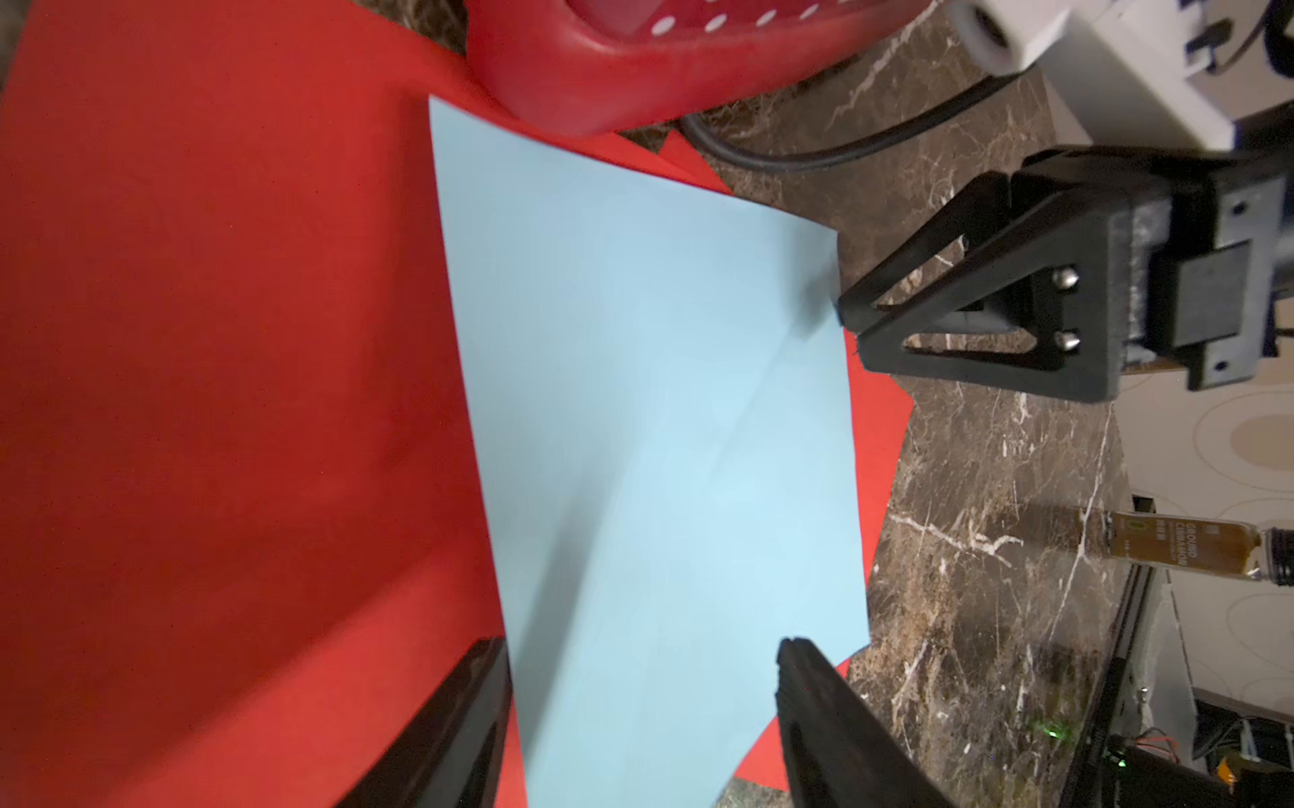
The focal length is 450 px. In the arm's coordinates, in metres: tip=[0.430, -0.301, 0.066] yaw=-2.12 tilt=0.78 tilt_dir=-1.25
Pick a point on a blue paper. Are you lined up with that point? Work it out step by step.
Blue paper: at (654, 341)
Spot straight below the gripper: (557, 598)
Gap right in the image ≈ 0.033 m
Gap up in the image ≈ 0.076 m
Image right, in the arm's axes = (cos(yaw), sin(yaw)) = (cos(-2.12), sin(-2.12)) = (-0.522, -0.853)
Image up, in the arm's axes = (-sin(yaw), cos(yaw)) = (0.853, -0.522)
Move = gap right × image right + gap up × image up = 0.033 × (-0.522, -0.853) + 0.076 × (0.853, -0.522) = (0.048, -0.068) m
New position = tip + move = (0.430, -0.301) + (0.048, -0.068) = (0.478, -0.369) m
Distance to move = √(0.048² + (-0.068)²) = 0.083 m
Lined up (within 0.02 m)? 0.083 ≥ 0.02, so no
